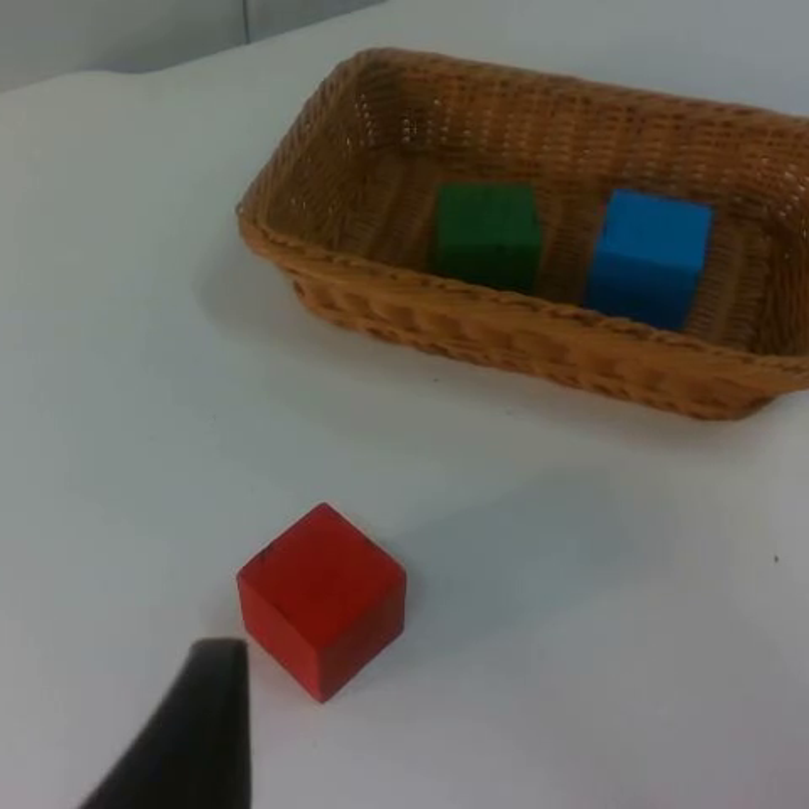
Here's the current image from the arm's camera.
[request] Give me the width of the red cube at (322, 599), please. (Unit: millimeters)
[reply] approximately 65 mm
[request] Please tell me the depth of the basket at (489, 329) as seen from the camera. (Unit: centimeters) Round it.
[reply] approximately 50 cm
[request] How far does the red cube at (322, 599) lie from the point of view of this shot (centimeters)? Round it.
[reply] approximately 40 cm
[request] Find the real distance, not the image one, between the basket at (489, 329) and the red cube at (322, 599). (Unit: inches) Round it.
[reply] approximately 7 in
